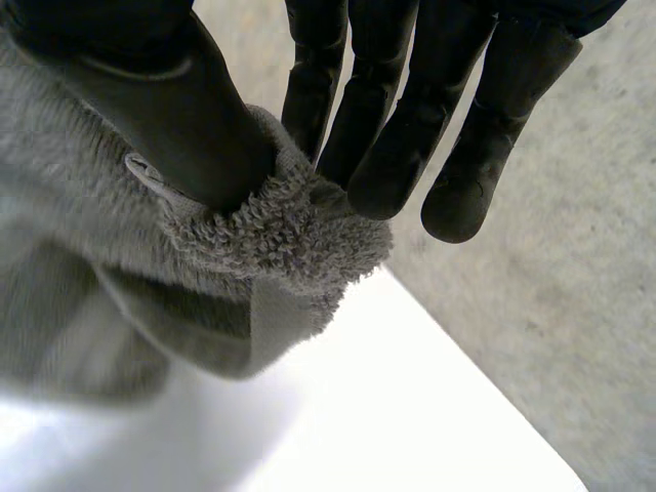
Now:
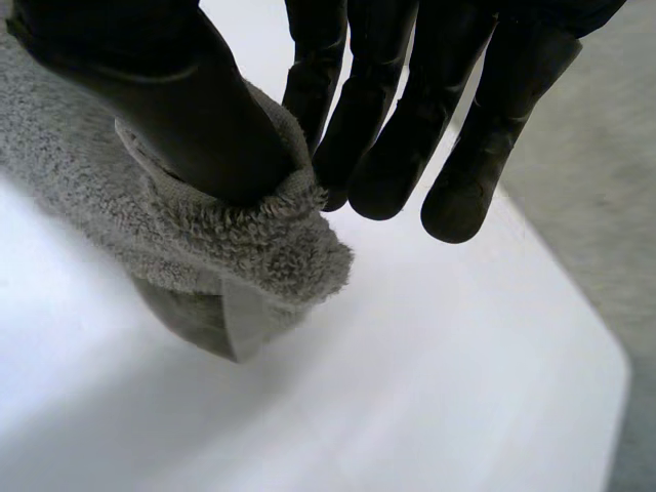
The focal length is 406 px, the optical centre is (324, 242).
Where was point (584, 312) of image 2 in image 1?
[537, 444]
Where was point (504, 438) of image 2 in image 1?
out of view
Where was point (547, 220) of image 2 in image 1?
[482, 346]
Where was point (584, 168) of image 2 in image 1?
[508, 292]
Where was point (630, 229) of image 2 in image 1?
[562, 350]
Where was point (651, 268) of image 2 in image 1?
[589, 389]
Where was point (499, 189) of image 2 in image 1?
[430, 316]
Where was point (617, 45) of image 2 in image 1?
[516, 182]
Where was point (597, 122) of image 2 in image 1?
[512, 249]
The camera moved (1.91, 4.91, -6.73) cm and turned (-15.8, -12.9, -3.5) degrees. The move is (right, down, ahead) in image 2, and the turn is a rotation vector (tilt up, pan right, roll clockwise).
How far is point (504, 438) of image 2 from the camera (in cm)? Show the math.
In image 1: out of view, so can't triangulate
Depth ≈ 40.1 cm
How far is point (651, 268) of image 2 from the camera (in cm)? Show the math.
In image 1: (589, 389)
Lens distortion: small
With the camera's turn undone = (589, 389) rotated by (15.8, 12.9, 3.5) degrees = (709, 307)
Disparity in x = 709 − 651 = 58 px
Pixels from centre = 709 − 324 = 385 px
Depth = (focal length × move right − pixels from centre × move ahead) / disparity = (406 × 1.91 − 385 × (-6.73)) / 58 = (775.46 − (-2591.05)) / 58 = 3366.51 / 58 = 58.0 cm
